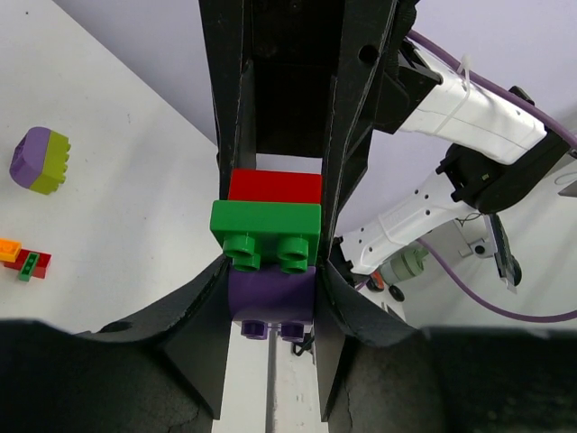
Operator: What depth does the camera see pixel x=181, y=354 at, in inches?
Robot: 2.9 inches
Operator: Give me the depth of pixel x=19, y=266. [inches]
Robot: 12.3 inches
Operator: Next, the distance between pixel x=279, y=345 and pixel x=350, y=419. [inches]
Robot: 19.9 inches
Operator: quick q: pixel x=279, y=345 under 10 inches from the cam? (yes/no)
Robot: no
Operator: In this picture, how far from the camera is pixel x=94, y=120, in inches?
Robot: 19.1 inches
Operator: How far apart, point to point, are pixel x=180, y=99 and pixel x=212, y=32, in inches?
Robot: 23.7 inches
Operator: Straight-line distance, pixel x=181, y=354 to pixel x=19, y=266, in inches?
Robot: 12.8 inches
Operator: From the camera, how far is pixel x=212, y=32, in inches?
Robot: 5.4 inches
